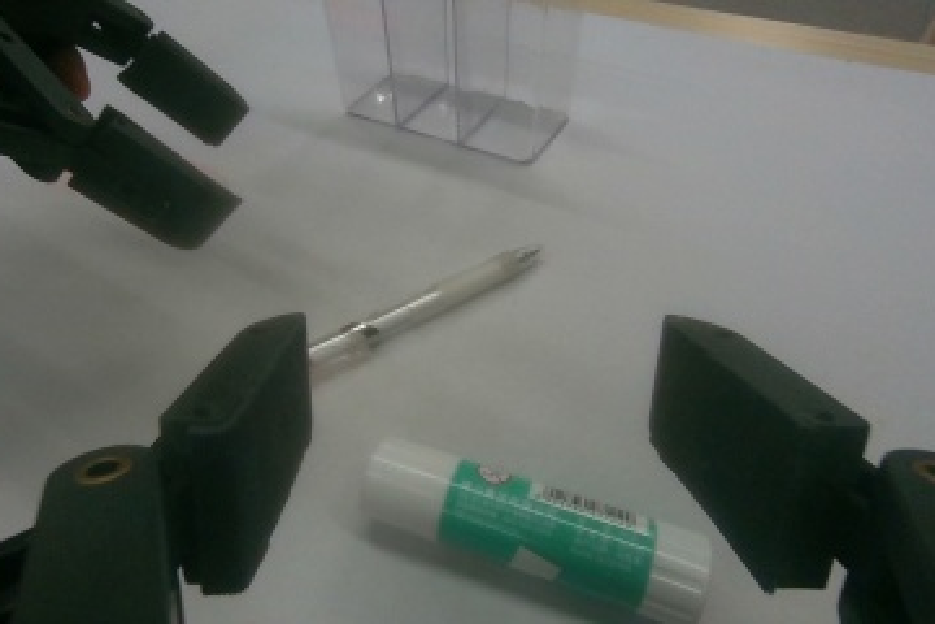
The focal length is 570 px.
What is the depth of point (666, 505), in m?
0.179
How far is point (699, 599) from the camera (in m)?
0.139
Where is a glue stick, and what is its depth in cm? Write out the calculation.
Pixel: (632, 560)
Endpoints: (368, 474), (706, 587)
Apparent size = √((706 - 368)² + (587 - 474)²) = 356 px
Physical size ≈ 9.3 cm
Distance = focal length × physical size / apparent size = 570 × 9.3 / 356 = 14.9 cm
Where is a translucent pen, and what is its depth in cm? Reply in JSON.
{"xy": [351, 341], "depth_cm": 22.5}
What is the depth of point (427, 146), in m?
0.321
